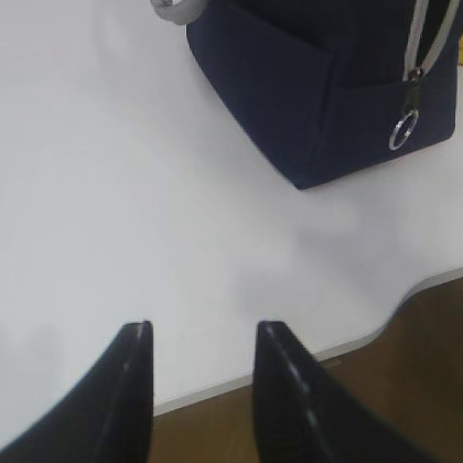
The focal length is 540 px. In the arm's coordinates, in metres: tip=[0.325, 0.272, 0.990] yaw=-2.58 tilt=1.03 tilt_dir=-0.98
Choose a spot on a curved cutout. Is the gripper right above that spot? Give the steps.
Curved cutout: pixel (391, 314)
Going straight down, the gripper lands: below the image
Error right in the image ≈ 0.119 m
Error up in the image ≈ 0.125 m
Image right, in the arm's axes = (cos(yaw), sin(yaw)) = (cos(-2.58), sin(-2.58)) = (-0.846, -0.533)
Image up, in the arm's axes = (-sin(yaw), cos(yaw)) = (0.533, -0.846)
Move = error right × image right + error up × image up = 0.119 × (-0.846, -0.533) + 0.125 × (0.533, -0.846) = (-0.034, -0.169) m
Goal = tip + move = (0.325, 0.272) + (-0.034, -0.169) = (0.291, 0.103) m
Length of the move = √((-0.034)² + (-0.169)²) = 0.172 m
Lined up (within 0.02 m)? 0.172 ≥ 0.02, so no
